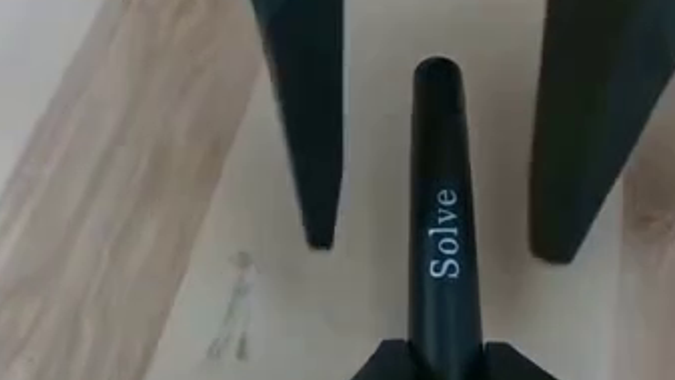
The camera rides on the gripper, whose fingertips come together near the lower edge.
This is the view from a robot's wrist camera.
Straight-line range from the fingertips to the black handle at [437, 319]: 1.2 cm.
